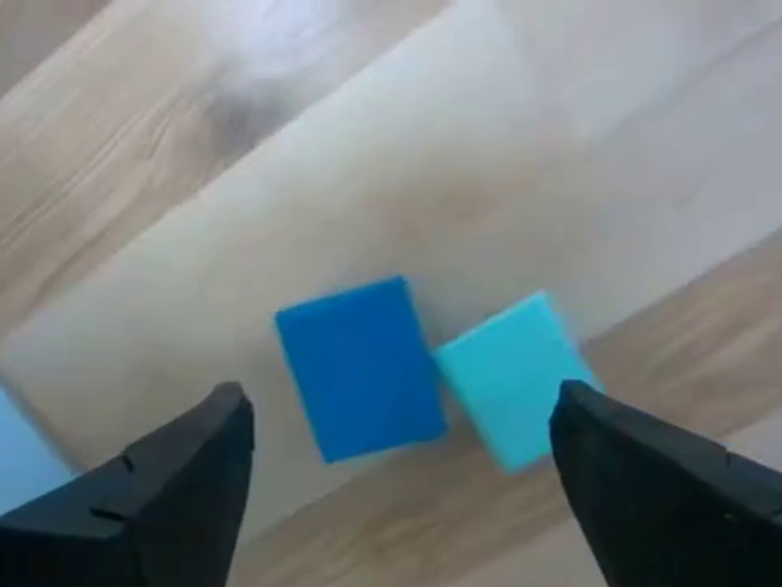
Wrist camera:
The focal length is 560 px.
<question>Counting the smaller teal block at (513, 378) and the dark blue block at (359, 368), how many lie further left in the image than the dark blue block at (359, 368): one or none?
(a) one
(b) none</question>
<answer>b</answer>
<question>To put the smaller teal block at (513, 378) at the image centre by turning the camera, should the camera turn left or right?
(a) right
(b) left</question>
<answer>a</answer>
